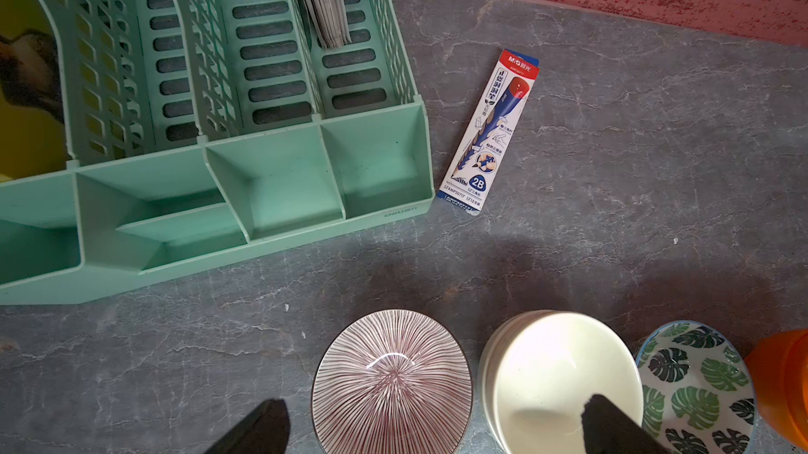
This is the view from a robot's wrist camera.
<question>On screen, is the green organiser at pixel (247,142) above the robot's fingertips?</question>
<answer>Yes.</answer>
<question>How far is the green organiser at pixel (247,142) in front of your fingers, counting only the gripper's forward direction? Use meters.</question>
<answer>About 0.168 m.</answer>
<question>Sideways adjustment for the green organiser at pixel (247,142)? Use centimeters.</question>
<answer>That's 13.7 cm to the left.</answer>
